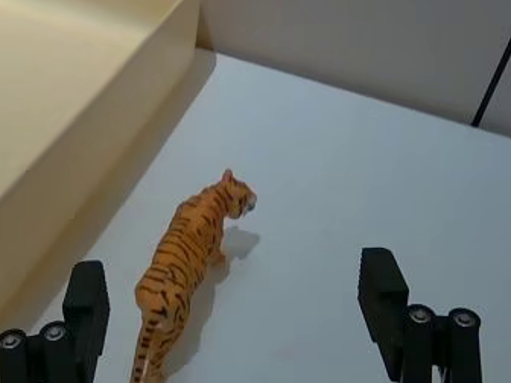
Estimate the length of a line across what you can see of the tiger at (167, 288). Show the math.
Physical span ≈ 2.4 cm
Edges: (142, 276), (191, 301)
Apparent span = √((191 − 142)² + (301 − 276)²) = 55 px
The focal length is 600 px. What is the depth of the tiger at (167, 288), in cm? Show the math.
Distance = focal length × physical span / apparent span = 600 × 2.4 / 55 = 26.2 cm
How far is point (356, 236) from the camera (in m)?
0.343
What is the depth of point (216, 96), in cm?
42.0
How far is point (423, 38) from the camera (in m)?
0.386
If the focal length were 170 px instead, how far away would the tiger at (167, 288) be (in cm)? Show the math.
Distance = focal length × physical span / apparent span = 170 × 2.4 / 55 = 7.4 cm
